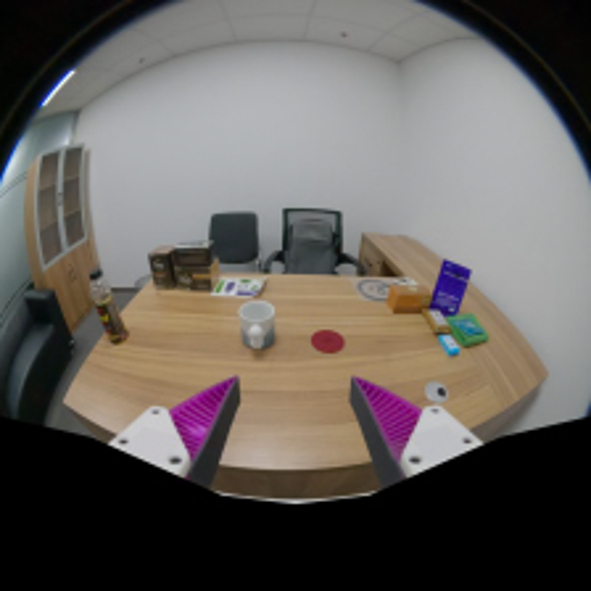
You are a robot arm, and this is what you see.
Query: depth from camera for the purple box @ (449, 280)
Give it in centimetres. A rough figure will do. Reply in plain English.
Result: The camera is separated from the purple box @ (449, 280) by 71 centimetres.
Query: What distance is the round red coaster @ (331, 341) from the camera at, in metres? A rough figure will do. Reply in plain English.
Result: The round red coaster @ (331, 341) is at a depth of 0.61 metres.
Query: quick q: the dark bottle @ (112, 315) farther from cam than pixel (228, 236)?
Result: no
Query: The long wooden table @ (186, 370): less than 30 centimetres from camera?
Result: no
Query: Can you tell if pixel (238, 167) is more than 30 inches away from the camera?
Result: yes
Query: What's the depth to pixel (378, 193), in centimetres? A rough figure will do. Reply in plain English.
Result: The depth of pixel (378, 193) is 181 centimetres.
